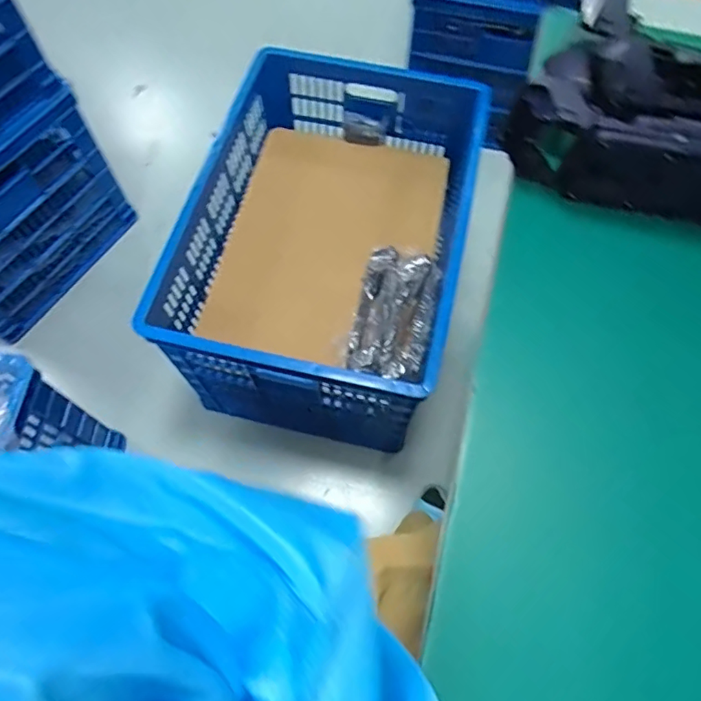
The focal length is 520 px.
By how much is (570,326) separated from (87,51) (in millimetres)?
1296

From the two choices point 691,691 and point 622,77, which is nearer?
point 691,691

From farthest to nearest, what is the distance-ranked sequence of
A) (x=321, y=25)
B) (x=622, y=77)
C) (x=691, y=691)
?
(x=321, y=25) > (x=622, y=77) > (x=691, y=691)

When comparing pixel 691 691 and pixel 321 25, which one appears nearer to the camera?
pixel 691 691

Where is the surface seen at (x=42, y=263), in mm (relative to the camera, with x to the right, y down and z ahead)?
(-706, -199, 1195)

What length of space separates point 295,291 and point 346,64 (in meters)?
0.47

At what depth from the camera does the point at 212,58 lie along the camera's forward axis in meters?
1.59

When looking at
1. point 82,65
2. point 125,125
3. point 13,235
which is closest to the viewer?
point 13,235

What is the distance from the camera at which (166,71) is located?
4.841 ft

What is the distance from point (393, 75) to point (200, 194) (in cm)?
46.2

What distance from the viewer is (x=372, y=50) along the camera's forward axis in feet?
6.77

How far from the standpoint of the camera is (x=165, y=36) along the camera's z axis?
1.42 metres

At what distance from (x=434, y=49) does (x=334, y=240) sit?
52.9 cm

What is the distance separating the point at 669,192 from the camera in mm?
441

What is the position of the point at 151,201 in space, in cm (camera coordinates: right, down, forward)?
(-60.1, -45.1, 157.5)

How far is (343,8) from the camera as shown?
1884 millimetres

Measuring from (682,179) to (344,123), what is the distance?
81.8 centimetres

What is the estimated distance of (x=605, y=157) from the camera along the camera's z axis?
42.5 cm

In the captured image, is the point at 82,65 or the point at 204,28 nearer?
the point at 82,65

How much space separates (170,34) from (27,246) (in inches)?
28.79

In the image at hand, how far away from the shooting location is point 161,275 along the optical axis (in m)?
0.86

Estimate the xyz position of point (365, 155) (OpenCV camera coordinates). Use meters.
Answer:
(0.031, -0.394, 1.054)

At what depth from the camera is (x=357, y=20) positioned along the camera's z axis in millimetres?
1937
